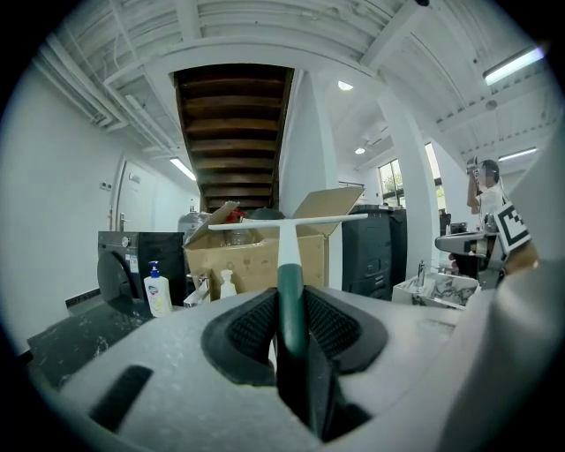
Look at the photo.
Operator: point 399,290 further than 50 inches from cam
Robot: nope
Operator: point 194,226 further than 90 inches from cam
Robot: nope
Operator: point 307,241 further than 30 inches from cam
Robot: nope
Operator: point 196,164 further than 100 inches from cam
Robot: nope
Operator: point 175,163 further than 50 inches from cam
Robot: yep
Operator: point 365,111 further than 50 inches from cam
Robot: yep
